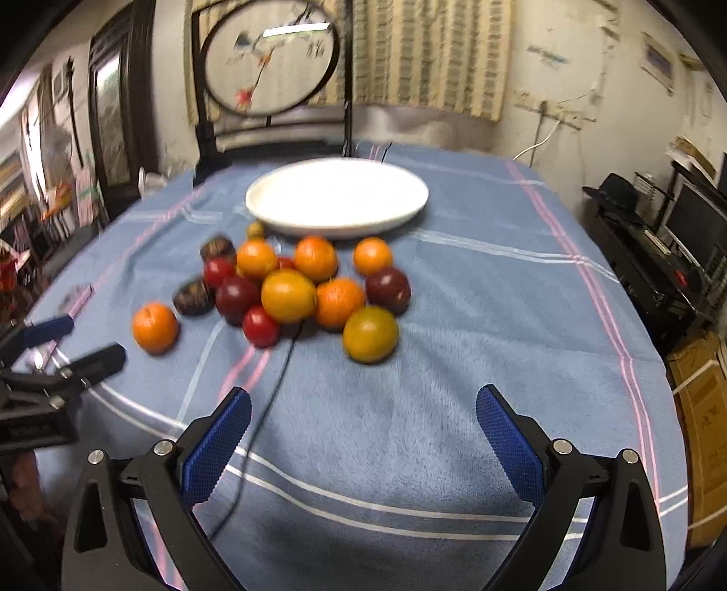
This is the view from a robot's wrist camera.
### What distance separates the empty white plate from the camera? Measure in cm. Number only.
40.1

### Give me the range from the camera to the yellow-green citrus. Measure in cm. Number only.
18.9

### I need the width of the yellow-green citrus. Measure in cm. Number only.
3.9

